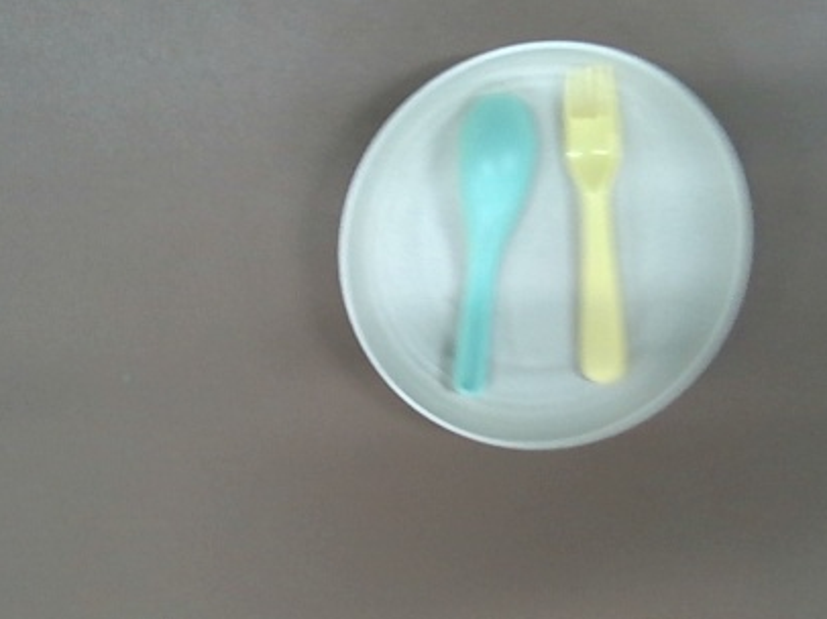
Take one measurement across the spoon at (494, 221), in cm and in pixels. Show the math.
Actual size: about 14.1 cm
Edge pixels: (490, 378), (499, 91)
Size in the image = sqrt((499 - 490)^2 + (378 - 91)^2) = 287 px
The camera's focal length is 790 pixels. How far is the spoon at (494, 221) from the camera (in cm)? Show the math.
Depth = focal length * actual size / size in the image = 790 * 14.1 / 287 = 38.8 cm
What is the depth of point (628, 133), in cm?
37.5
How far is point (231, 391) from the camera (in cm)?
40.4
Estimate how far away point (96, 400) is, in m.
0.399
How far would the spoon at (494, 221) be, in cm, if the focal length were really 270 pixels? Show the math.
Depth = focal length * actual size / size in the image = 270 * 14.1 / 287 = 13.3 cm
